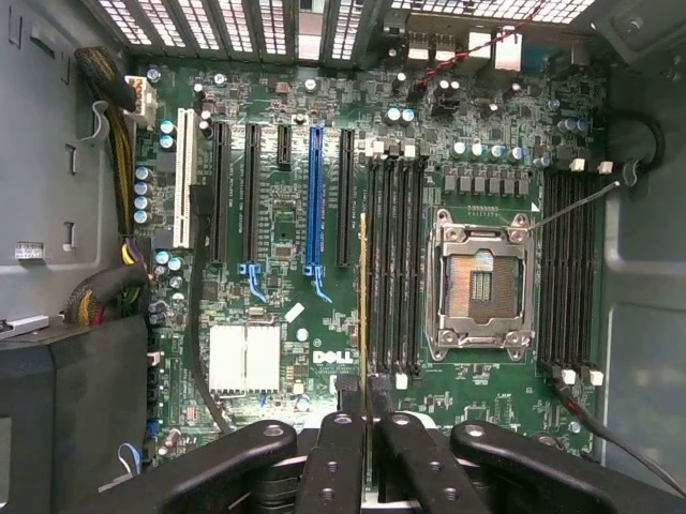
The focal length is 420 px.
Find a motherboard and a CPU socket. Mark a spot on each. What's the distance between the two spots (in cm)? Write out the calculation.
Motherboard: at (451, 163), depth ≈ 28.8 cm
CPU socket: at (479, 267), depth ≈ 28.8 cm
Offset across the image ≈ 7.4 cm
Depth offset = 28.8 − 28.8 = 0.0 cm
Straight-line distance = √(offset across the image² + depth offset²) = √(7.4² + 0.0²) = 7.4 cm
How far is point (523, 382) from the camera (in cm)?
29.5
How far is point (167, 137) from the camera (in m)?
0.26
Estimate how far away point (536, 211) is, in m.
0.29
